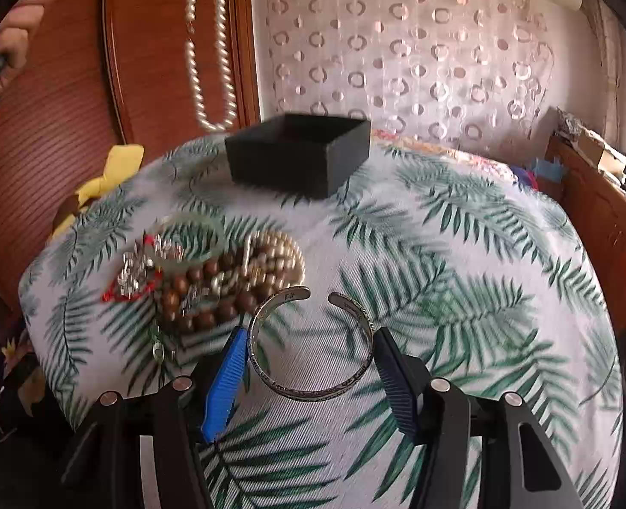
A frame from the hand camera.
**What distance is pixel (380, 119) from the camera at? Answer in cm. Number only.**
187.5

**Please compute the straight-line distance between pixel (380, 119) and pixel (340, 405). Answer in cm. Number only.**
217.6

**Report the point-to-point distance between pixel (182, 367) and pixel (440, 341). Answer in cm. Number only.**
15.6

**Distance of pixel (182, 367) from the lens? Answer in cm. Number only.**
13.3

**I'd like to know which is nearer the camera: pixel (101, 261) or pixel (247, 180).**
pixel (101, 261)

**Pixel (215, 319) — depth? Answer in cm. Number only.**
15.1

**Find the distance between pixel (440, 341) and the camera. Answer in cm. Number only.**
13.9

